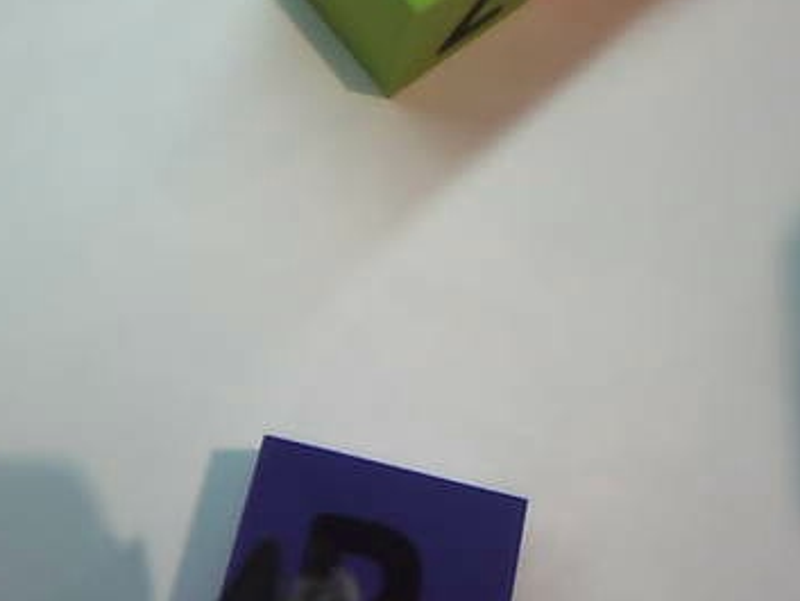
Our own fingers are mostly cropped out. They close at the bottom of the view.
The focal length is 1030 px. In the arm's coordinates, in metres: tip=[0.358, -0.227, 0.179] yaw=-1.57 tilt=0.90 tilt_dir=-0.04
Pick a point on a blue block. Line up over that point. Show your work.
Blue block: at (445, 540)
Where the gripper would land: (303, 589)
Offset right in the picture ≈ 0.025 m
Offset up in the picture ≈ 0.009 m
Picture right, in the arm's axes = (cos(yaw), sin(yaw)) = (cos(-1.57), sin(-1.57)) = (0.001, -1.000)
Picture up, in the arm's axes = (-sin(yaw), cos(yaw)) = (1.000, 0.001)
Move = offset right * picture right + offset up * picture up = 0.025 * (0.001, -1.000) + 0.009 * (1.000, 0.001) = (0.009, -0.025) m
Goal = tip + move = (0.358, -0.227) + (0.009, -0.025) = (0.367, -0.252) m
Length of the move = sqrt(0.009^2 + (-0.025)^2) = 0.027 m
Lined up before moving (within 0.02 m)? 0.027 >= 0.02, so no
